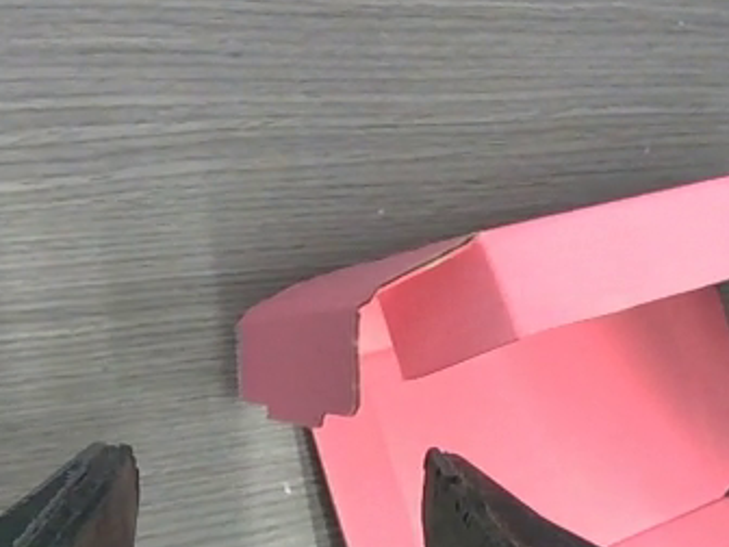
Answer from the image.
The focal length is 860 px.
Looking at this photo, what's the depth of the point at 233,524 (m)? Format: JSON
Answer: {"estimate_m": 0.225}
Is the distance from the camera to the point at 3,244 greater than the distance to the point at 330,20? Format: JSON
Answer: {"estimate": false}
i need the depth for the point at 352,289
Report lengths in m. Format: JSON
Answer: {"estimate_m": 0.190}
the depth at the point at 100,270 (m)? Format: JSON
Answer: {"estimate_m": 0.218}
